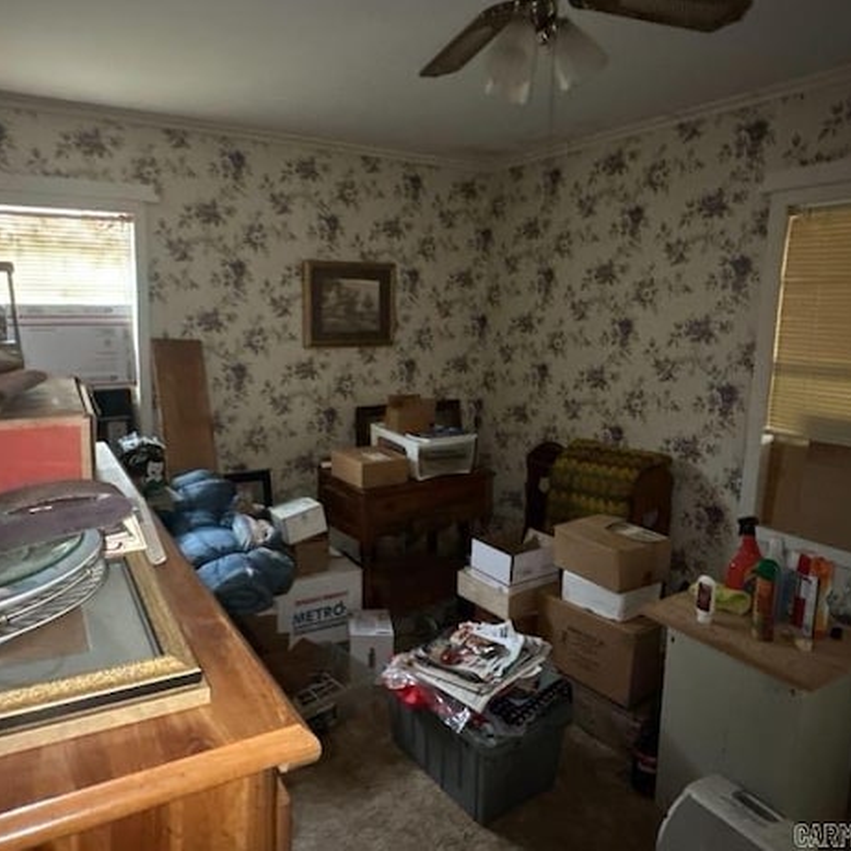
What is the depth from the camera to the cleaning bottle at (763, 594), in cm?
174.3
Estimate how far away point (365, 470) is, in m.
2.955
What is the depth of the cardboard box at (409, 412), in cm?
313.9
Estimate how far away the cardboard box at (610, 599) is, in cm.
227.1
